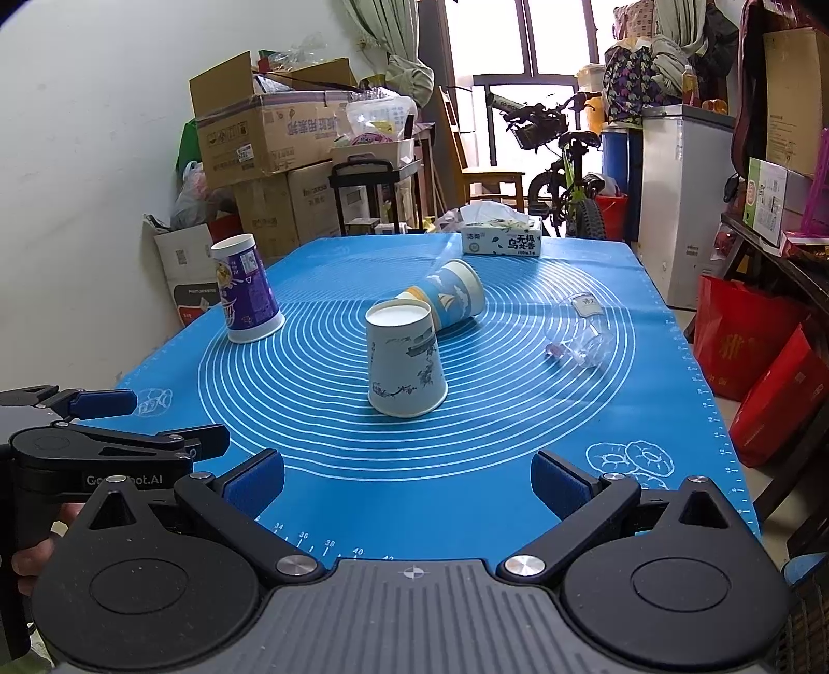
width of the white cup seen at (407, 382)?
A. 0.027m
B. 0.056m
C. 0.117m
B
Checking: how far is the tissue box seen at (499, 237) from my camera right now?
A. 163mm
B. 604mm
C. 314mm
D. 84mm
B
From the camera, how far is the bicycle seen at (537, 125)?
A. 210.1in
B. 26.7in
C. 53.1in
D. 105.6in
C
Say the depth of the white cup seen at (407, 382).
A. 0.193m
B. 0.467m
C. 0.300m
C
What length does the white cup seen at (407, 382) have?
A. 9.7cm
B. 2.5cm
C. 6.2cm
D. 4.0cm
A
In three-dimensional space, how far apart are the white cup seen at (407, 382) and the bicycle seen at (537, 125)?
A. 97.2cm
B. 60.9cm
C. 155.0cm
C
